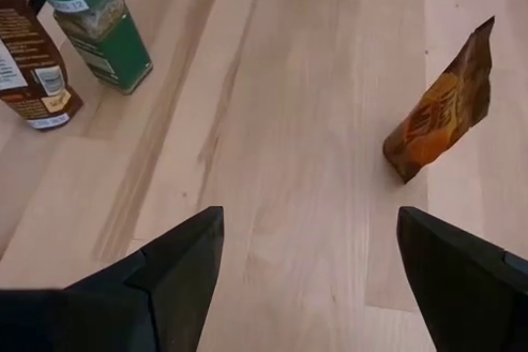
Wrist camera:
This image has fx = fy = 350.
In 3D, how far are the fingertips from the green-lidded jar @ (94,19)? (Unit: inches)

9.6 inches.

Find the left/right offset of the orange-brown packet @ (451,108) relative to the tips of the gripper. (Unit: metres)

0.106 metres to the right.

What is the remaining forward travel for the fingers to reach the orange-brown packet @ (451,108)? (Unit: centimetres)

13.3 centimetres.

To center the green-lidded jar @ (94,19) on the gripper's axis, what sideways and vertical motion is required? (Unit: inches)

5.8 inches to the left / 2.5 inches up.

